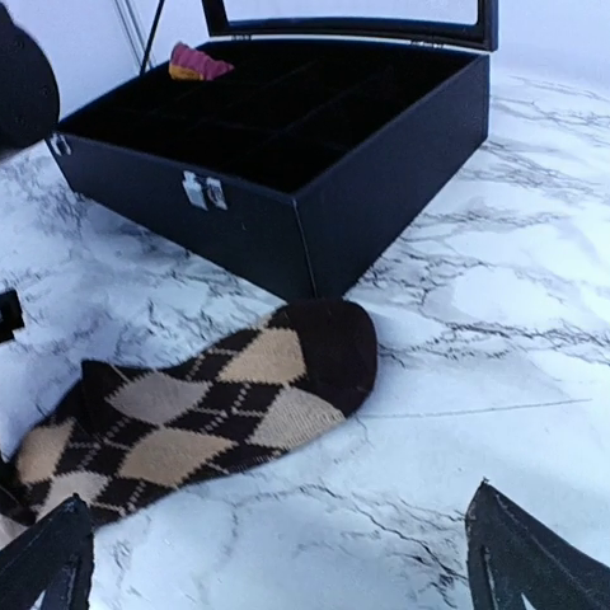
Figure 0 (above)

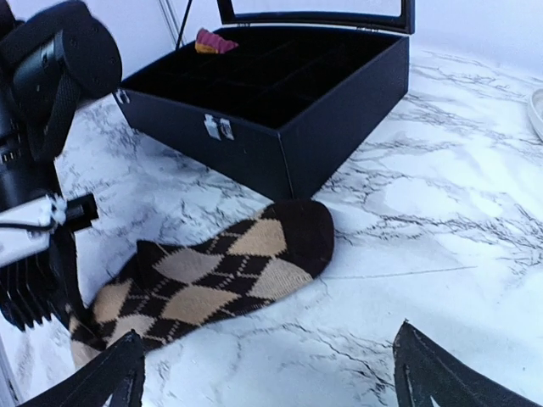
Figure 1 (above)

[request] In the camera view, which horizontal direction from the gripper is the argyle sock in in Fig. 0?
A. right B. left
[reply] B
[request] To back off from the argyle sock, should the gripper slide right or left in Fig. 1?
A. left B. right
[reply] B
